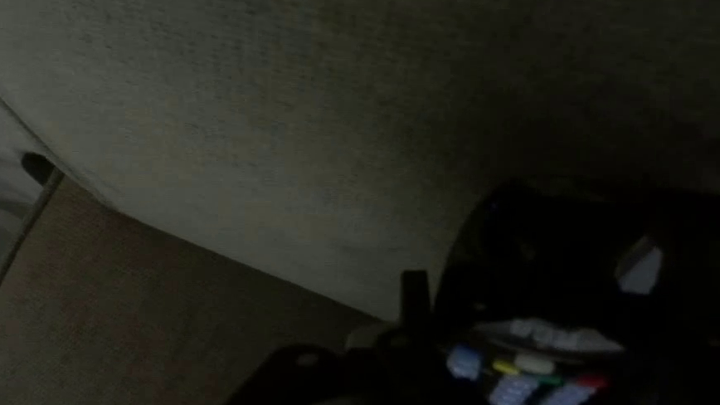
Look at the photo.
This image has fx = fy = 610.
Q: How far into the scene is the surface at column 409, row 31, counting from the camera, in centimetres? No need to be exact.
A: 14
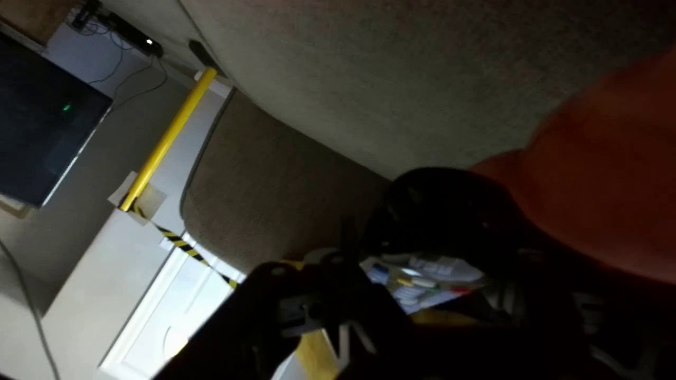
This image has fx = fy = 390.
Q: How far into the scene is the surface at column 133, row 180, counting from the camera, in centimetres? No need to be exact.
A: 216
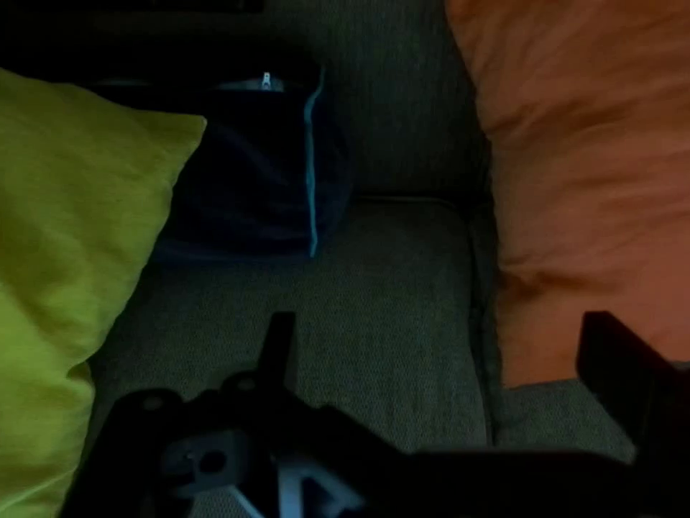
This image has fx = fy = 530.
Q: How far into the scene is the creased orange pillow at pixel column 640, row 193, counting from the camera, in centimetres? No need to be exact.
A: 33
